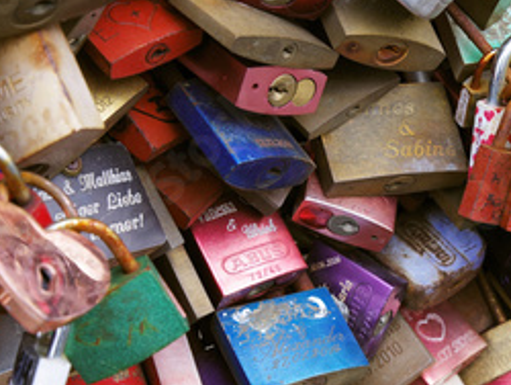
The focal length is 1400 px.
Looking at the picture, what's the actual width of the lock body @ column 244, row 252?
3.9 cm
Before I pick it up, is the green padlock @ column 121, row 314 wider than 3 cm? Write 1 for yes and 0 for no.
1
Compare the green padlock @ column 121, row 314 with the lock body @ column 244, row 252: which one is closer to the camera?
the green padlock
